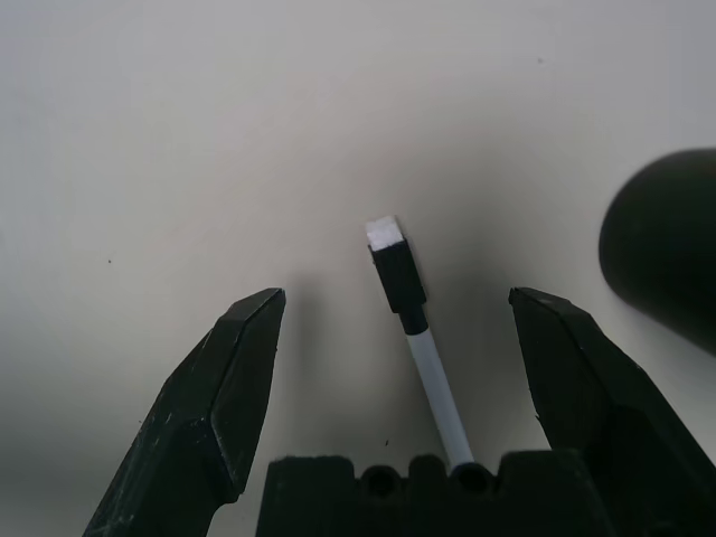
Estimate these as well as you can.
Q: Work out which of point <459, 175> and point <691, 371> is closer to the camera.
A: point <459, 175>
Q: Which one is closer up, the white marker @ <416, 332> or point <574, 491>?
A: point <574, 491>
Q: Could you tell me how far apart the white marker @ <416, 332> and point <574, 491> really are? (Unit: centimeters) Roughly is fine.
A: 10
